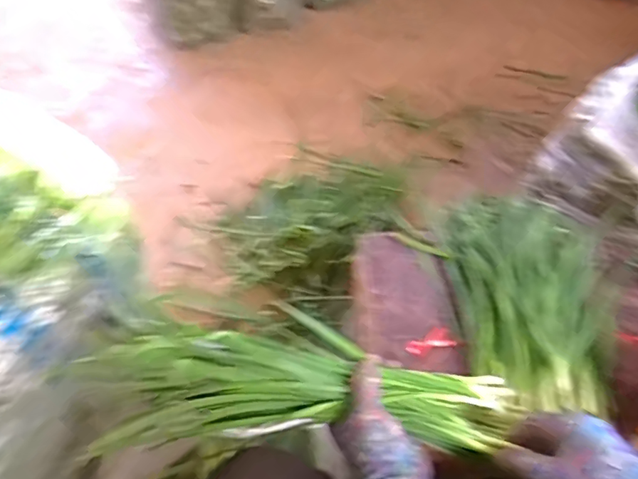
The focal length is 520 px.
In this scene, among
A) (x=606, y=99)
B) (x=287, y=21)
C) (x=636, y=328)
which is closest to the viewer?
(x=636, y=328)

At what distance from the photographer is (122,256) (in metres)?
0.710

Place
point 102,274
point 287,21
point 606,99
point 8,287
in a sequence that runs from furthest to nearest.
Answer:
point 287,21
point 606,99
point 102,274
point 8,287

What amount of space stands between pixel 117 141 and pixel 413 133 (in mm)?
847

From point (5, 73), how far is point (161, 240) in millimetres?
1061

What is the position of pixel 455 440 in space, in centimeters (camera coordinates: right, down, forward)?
(13.1, 19.3, 50.1)

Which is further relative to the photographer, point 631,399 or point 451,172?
point 451,172

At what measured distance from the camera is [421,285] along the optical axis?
0.848m

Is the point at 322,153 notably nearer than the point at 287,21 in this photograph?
Yes

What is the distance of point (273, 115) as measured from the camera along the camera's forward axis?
1.528 meters

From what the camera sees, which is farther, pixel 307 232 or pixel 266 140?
pixel 266 140

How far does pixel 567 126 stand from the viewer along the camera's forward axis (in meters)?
0.986

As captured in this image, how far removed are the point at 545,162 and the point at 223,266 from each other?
2.385 ft

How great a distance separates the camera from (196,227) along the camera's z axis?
128.4cm

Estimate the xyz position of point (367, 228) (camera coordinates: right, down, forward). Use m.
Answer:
(0.110, -0.025, 1.196)

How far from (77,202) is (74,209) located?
1.1cm

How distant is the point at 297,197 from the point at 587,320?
2.347 feet

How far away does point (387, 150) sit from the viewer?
146.5 cm

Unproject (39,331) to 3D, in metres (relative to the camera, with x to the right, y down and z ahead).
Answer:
(-0.316, 0.104, 0.593)

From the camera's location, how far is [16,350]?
1.886 feet

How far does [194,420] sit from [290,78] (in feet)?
4.669

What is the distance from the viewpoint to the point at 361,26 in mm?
1835

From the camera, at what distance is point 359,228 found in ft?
3.916
